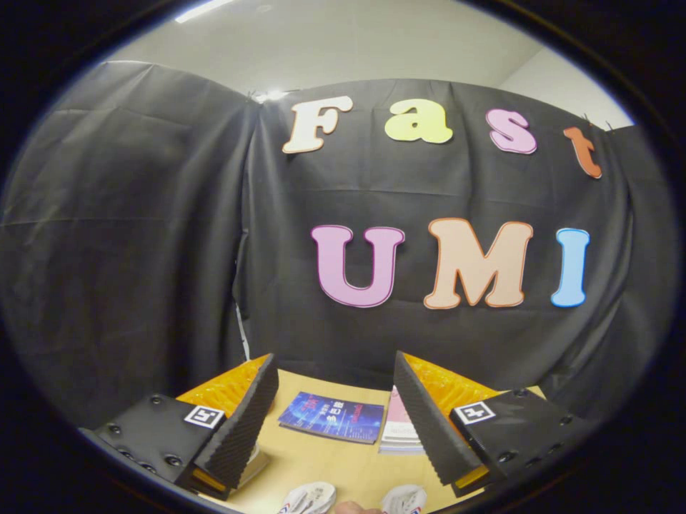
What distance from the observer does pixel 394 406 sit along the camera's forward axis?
460 millimetres

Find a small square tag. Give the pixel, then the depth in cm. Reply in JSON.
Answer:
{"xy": [204, 416], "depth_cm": 5.7}

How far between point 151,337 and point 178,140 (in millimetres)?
769

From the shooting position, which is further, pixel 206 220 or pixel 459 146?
pixel 206 220

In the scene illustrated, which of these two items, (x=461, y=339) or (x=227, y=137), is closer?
(x=461, y=339)

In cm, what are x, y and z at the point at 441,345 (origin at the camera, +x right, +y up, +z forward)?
(31.7, -32.3, 65.7)

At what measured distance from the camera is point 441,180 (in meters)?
0.657

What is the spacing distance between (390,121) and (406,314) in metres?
0.799

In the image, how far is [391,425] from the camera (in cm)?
38.4

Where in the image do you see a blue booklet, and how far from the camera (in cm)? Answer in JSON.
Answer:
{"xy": [331, 417], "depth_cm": 47.0}

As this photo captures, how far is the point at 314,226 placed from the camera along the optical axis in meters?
0.795

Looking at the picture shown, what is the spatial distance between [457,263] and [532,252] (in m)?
0.269

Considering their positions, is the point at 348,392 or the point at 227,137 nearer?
the point at 348,392

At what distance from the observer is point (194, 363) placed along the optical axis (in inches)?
25.36

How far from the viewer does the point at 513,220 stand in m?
0.576

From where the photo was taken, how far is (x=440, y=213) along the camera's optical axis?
0.652 m

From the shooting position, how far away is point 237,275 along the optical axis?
82.4 centimetres

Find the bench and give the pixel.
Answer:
(336, 468)

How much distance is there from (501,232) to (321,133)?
0.770 metres

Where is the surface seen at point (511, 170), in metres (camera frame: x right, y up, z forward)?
(0.560, 0.341, 0.581)
